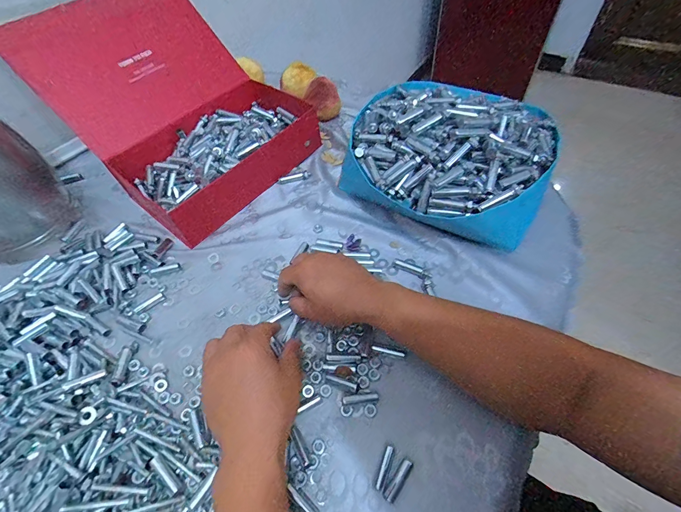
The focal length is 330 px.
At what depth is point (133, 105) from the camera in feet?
1.772

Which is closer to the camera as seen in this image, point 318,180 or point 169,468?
point 169,468

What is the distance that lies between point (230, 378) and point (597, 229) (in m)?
0.534

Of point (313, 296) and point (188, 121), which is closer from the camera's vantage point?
point (313, 296)

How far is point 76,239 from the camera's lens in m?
0.514

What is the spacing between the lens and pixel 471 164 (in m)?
0.400

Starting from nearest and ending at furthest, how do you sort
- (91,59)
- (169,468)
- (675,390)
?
(675,390) < (169,468) < (91,59)

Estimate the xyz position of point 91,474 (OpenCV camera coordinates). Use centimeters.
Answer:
(-23.8, 20.8, 31.7)

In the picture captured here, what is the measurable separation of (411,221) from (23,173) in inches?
22.03

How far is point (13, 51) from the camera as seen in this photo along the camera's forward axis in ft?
1.529

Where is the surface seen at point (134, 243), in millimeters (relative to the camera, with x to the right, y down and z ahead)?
(-311, -18, 502)

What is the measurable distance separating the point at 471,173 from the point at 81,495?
517 millimetres

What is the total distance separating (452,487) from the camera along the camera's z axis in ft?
1.067

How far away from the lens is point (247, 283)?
0.458 metres

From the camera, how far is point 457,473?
1.082ft

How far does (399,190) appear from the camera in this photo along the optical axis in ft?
1.398

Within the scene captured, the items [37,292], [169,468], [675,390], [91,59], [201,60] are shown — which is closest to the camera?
[675,390]

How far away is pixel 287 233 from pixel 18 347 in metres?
0.348

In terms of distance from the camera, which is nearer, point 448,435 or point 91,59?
point 448,435

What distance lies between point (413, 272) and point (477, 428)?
19.2 centimetres

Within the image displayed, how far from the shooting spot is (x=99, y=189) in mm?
590

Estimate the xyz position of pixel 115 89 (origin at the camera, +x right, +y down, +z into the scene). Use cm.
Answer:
(-35.7, -26.4, 52.8)

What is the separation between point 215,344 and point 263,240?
19.5 cm
